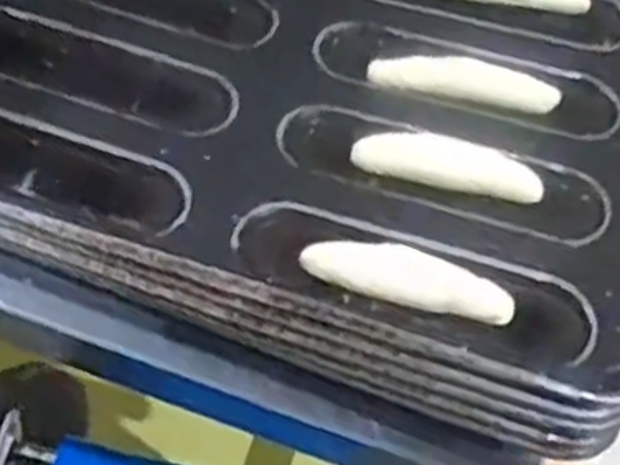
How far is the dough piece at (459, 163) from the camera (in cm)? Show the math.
Edges: (351, 148), (544, 187)
True size: about 12.6 cm
Size in pixels = sqrt((544 - 351)^2 + (187 - 148)^2) = 197 px
Focal length: about 1010 px
Distance from the camera = focal length * true size / size in pixels = 1010 * 12.6 / 197 = 64.6 cm
